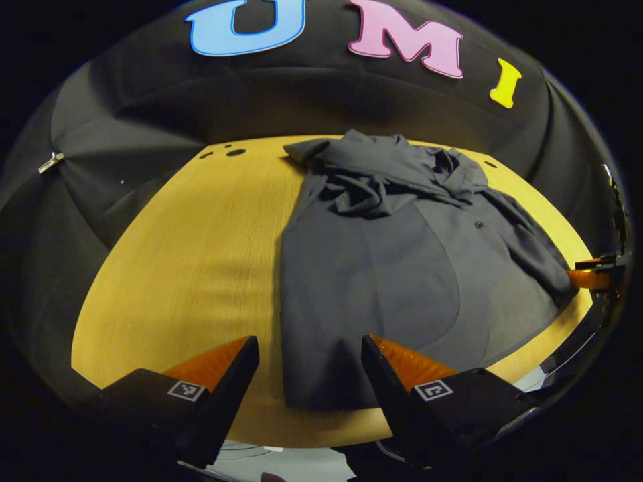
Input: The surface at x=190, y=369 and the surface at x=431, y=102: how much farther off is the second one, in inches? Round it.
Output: 15 inches
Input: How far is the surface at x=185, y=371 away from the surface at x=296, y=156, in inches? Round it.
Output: 15 inches
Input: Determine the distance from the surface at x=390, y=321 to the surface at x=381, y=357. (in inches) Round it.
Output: 3 inches
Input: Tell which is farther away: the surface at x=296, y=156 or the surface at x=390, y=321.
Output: the surface at x=296, y=156
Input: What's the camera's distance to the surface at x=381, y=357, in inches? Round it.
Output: 4 inches
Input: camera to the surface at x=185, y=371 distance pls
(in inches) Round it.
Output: 3 inches
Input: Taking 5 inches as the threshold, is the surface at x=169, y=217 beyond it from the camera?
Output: yes
